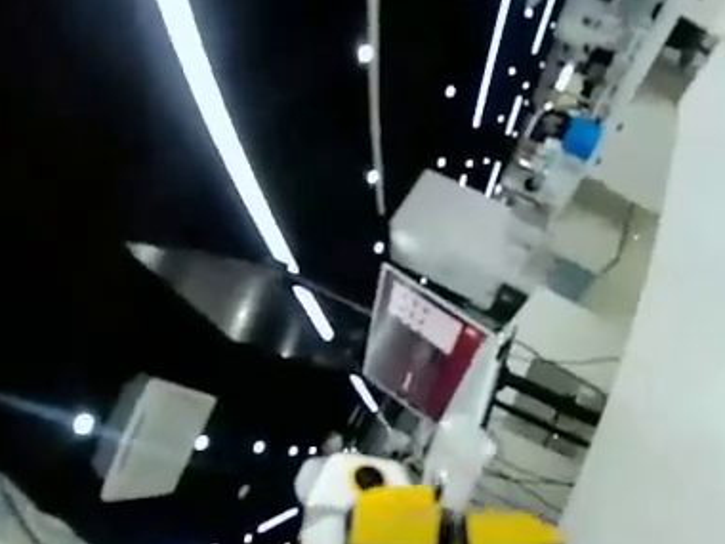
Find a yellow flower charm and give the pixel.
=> no yellow flower charm visible
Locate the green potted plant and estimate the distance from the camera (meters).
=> not in the image
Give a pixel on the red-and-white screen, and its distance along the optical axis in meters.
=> <426, 352>, 0.75m
